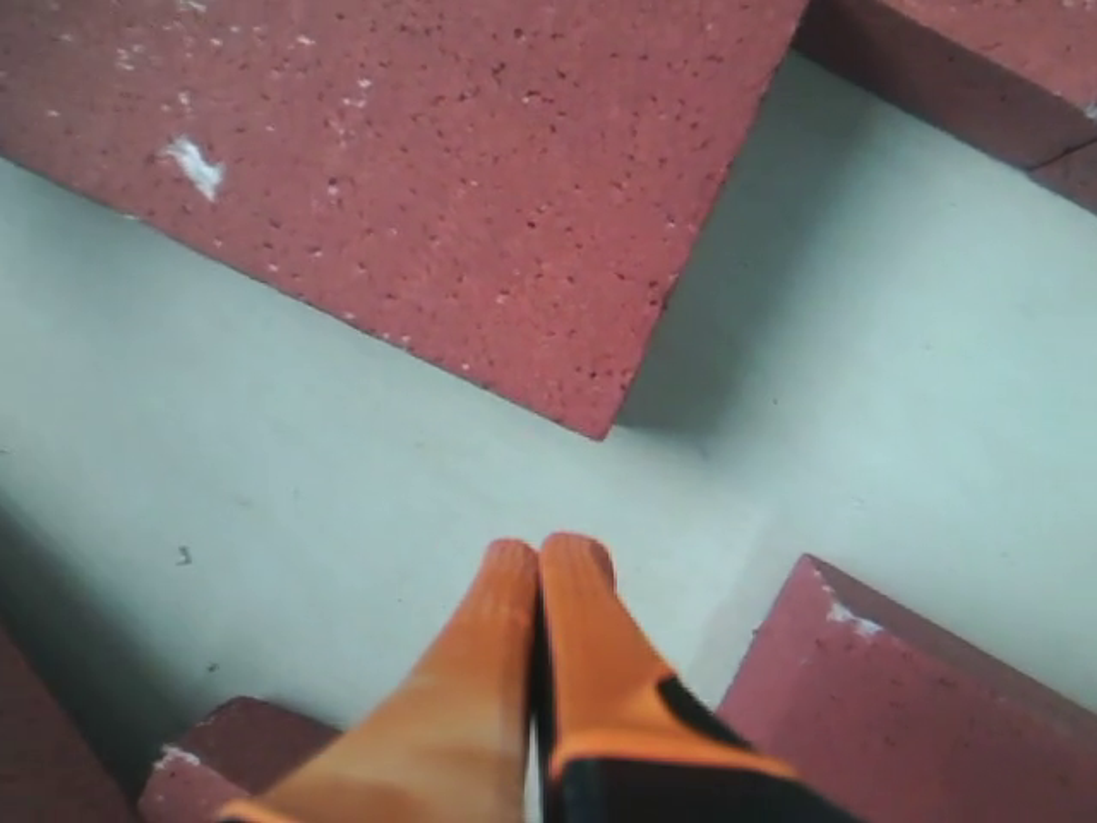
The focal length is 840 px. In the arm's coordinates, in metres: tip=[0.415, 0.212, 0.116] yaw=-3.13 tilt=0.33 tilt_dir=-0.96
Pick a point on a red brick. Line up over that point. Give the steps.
Red brick: pixel (485, 179)
Where the gripper would land: (620, 446)
Offset right in the picture ~ -0.030 m
Offset up in the picture ~ 0.071 m
Picture right, in the arm's axes = (cos(yaw), sin(yaw)) = (cos(-3.13), sin(-3.13)) = (-1.000, -0.012)
Picture up, in the arm's axes = (-sin(yaw), cos(yaw)) = (0.012, -1.000)
Move = offset right * picture right + offset up * picture up = -0.030 * (-1.000, -0.012) + 0.071 * (0.012, -1.000) = (0.031, -0.071) m
Goal = tip + move = (0.415, 0.212) + (0.031, -0.071) = (0.446, 0.141) m
Length of the move = sqrt(0.031**2 + (-0.071)**2) = 0.077 m
Lined up already (within 0.02 m)? 0.077 >= 0.02, so no
